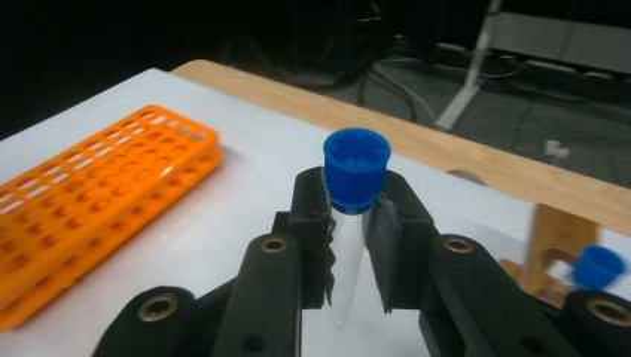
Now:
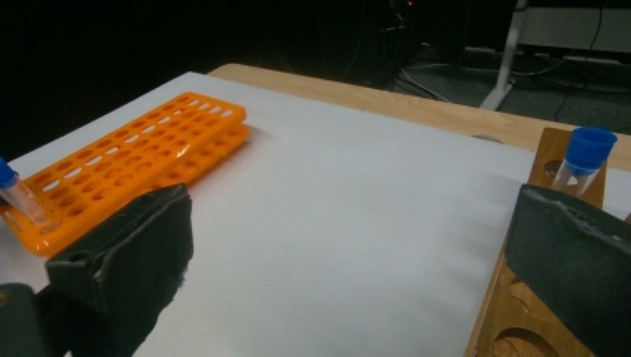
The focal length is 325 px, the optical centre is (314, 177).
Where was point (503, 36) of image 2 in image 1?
[475, 35]
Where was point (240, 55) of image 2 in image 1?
[208, 37]
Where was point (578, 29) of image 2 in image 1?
[543, 38]
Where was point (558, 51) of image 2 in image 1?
[524, 56]
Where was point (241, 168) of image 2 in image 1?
[212, 200]
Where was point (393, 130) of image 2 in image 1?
hidden
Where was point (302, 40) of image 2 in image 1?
[275, 26]
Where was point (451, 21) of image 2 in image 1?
[426, 18]
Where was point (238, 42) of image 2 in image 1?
[206, 22]
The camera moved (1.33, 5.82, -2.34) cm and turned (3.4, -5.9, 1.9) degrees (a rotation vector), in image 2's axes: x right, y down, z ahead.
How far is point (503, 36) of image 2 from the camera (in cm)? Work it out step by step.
Same point in image 1: (475, 35)
Lens distortion: small
Without the rotation = (475, 35) rotated by (-3.4, 5.9, -1.9) degrees = (510, 44)
Parallax in y = 44 - 36 = 8 px, too small to triangulate
Depth ≈ 183.7 cm
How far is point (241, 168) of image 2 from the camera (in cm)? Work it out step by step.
Same point in image 1: (212, 200)
Lens distortion: small
Without the rotation = (212, 200) rotated by (-3.4, 5.9, -1.9) degrees = (248, 221)
Parallax in y = 221 - 168 = 53 px
Pixels from centre = 221 - 177 = 44 px
Depth = (focal length × move down - pixels from centre × move ahead) / parallax = (325 × 5.82 - 44 × (-2.34)) / 53 = (1891.5 - (-102.96)) / 53 = 1994.46 / 53 = 37.6 cm
